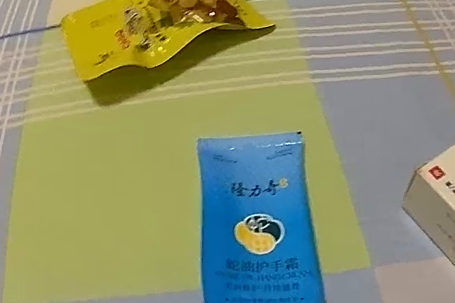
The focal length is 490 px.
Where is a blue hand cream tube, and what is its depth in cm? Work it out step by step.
Position in the image: (262, 280)
Edge pixels: (205, 299), (322, 291)
Size in pixels = sqrt((322 - 205)^2 + (299 - 291)^2) = 117 px
Real size ≈ 3.9 cm
Distance from the camera = focal length * real size / size in pixels = 490 * 3.9 / 117 = 16.3 cm
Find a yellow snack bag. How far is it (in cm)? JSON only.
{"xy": [164, 9], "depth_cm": 24.1}
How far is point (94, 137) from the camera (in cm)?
21.7
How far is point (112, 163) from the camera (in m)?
0.209
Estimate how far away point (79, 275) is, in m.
0.182
